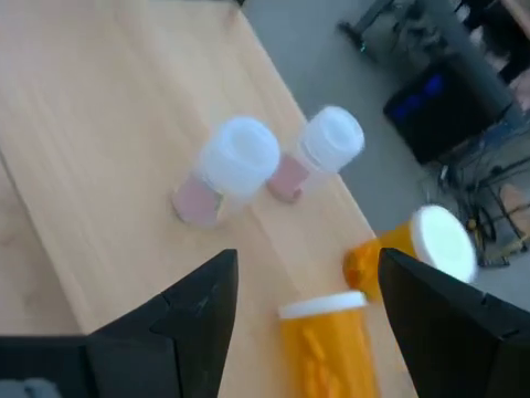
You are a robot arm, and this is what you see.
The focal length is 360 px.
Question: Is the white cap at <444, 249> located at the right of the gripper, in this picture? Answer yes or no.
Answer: Yes

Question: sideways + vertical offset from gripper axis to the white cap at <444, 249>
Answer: Move 7.9 cm to the right and 3.4 cm down.

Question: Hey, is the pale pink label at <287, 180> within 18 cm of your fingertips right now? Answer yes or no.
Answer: Yes

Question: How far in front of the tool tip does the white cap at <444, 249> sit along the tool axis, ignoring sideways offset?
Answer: It's 7.1 cm.

